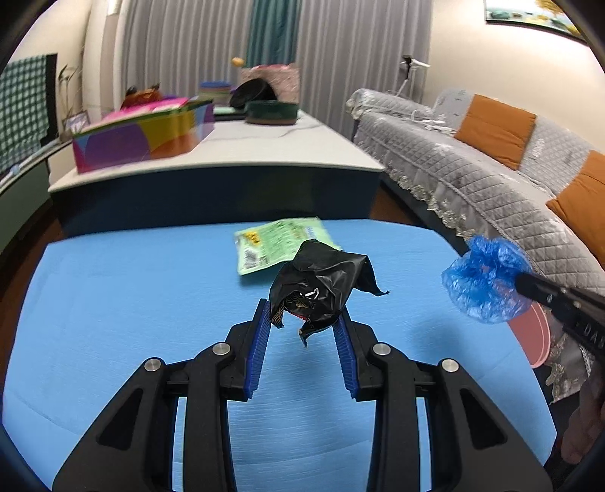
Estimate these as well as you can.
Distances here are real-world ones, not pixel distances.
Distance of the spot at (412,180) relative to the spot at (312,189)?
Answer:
~84.4cm
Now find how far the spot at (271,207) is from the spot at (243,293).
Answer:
~13.8cm
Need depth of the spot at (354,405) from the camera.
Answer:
~15.7cm
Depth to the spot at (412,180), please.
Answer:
~96.5cm
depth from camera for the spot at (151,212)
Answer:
~29.2cm
